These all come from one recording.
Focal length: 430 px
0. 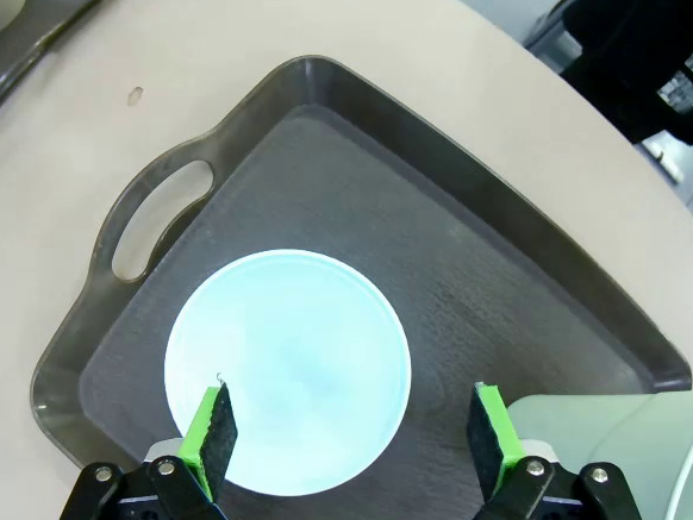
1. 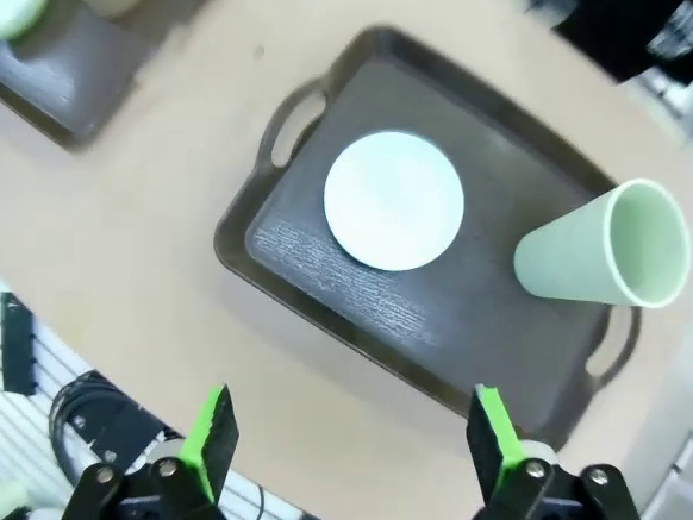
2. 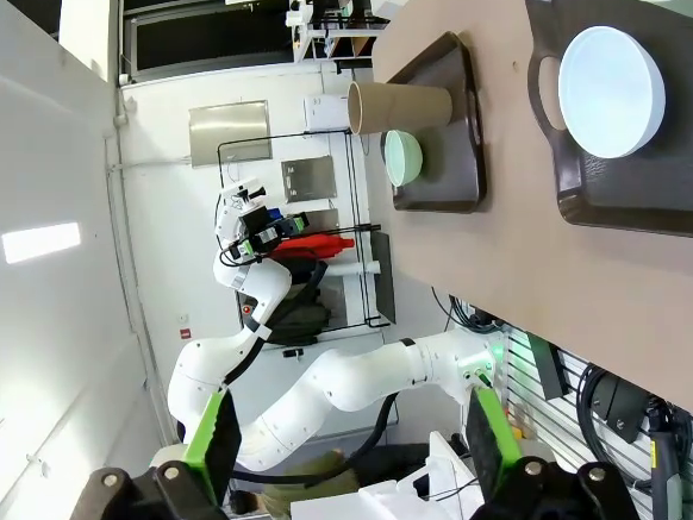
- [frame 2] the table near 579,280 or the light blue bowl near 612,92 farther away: the table
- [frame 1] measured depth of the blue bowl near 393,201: 13.4 inches
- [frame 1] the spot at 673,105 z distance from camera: 55.2 inches
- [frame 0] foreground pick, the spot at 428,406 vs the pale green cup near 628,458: the pale green cup near 628,458
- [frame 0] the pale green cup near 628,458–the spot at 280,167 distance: 9.4 inches
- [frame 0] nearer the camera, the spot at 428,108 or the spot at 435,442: the spot at 435,442
